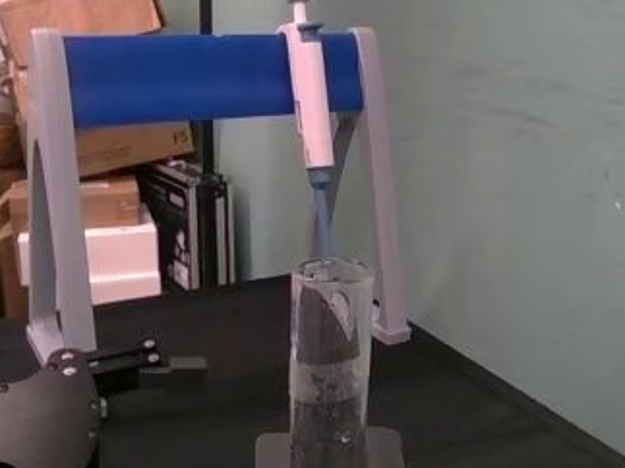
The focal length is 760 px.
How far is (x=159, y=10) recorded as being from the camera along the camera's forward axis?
1.757m

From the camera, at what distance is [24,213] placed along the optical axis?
1697mm

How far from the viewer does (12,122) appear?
1.981 m

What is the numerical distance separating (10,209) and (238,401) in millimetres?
1274

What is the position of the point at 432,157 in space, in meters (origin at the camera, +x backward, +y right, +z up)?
(-1.132, 0.176, 0.114)

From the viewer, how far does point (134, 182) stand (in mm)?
1805

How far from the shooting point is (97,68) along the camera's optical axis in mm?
554

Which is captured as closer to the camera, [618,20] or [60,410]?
[60,410]

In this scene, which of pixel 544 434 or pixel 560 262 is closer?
pixel 544 434

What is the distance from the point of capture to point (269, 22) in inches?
59.85

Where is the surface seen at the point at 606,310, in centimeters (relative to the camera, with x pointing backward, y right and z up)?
(-89.3, 33.7, -8.7)

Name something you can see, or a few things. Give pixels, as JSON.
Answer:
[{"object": "tube", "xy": [331, 432]}]

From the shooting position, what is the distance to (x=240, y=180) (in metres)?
1.780

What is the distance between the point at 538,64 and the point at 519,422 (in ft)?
1.657

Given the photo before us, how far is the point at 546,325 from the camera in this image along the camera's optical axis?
0.984 m

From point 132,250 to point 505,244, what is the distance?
3.186 feet

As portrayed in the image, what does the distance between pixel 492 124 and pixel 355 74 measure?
39.3 centimetres

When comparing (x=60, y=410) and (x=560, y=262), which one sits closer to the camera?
(x=60, y=410)
